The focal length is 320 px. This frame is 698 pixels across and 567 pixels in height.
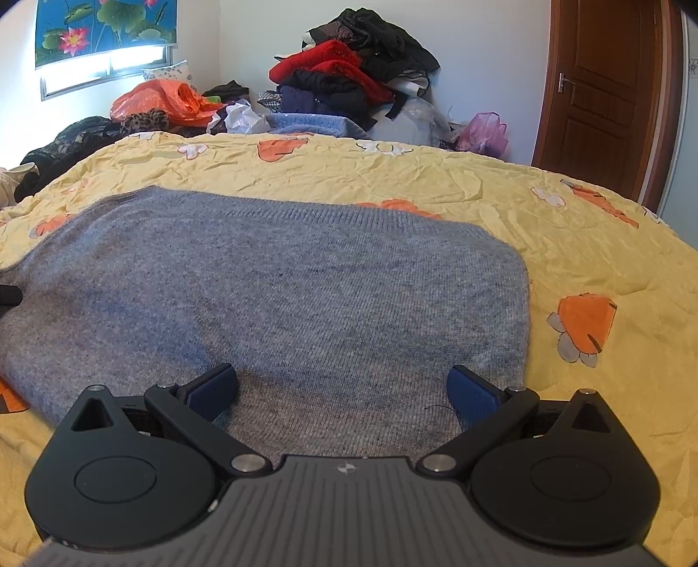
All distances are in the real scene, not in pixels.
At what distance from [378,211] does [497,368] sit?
0.173m

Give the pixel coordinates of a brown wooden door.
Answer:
[606,87]

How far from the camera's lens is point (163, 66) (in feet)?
5.808

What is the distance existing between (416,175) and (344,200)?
14.6cm

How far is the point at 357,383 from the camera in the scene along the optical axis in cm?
14.7

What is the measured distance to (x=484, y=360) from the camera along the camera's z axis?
160mm

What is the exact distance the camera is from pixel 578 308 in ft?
0.626

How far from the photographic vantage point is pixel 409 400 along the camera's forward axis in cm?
14.0

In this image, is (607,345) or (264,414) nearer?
(264,414)

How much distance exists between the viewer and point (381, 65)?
1.492 meters

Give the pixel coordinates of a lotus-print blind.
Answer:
[104,26]

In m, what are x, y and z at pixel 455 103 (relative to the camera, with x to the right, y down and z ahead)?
(0.759, -1.293, 1.856)

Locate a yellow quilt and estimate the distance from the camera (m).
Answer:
[392,174], 0.428 m

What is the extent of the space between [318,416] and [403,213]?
0.200m

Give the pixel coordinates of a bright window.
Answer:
[104, 70]

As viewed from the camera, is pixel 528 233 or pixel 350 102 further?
pixel 350 102

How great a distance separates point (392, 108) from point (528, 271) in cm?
172.5

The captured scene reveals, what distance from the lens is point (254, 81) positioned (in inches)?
89.66

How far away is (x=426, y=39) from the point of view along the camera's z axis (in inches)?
65.10

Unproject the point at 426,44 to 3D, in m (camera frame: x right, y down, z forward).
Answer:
(0.557, -1.676, 1.676)

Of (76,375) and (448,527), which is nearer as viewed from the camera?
(448,527)
